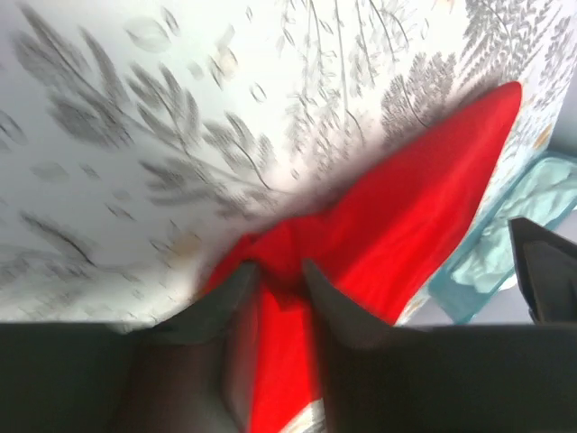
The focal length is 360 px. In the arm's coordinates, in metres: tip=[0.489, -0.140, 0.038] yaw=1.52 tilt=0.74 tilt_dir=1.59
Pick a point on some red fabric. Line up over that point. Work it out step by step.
Red fabric: at (393, 229)
Where the gripper would land: (278, 262)
Error right in the picture ≈ 0.058 m
Error up in the picture ≈ -0.008 m (measured parallel to the ground, though from here the point appears above the landing spot)
Picture right, in the arm's axes = (cos(yaw), sin(yaw)) = (cos(1.52), sin(1.52)) = (0.051, 0.999)
Picture up, in the arm's axes = (-sin(yaw), cos(yaw)) = (-0.999, 0.051)
Move = error right × picture right + error up × picture up = 0.058 × (0.051, 0.999) + (-0.008) × (-0.999, 0.051) = (0.011, 0.058) m
New position = tip + move = (0.489, -0.140) + (0.011, 0.058) = (0.500, -0.082) m
Distance to move = √(0.011² + 0.058²) = 0.059 m
Lined up before the move (within 0.02 m)? 0.059 ≥ 0.02, so no
